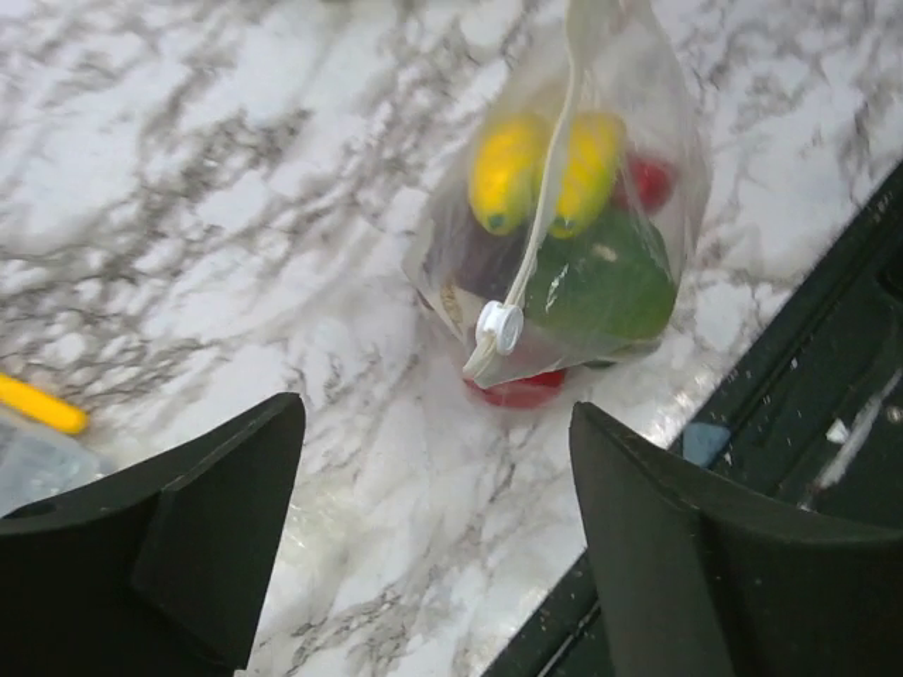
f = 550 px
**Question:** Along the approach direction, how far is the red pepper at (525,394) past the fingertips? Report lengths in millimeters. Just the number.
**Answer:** 131

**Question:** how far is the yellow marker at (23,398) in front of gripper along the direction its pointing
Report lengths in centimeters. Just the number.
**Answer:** 12.7

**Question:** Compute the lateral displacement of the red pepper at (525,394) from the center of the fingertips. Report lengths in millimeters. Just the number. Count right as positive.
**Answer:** +53

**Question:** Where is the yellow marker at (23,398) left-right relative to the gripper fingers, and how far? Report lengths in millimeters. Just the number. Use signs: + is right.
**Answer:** -283

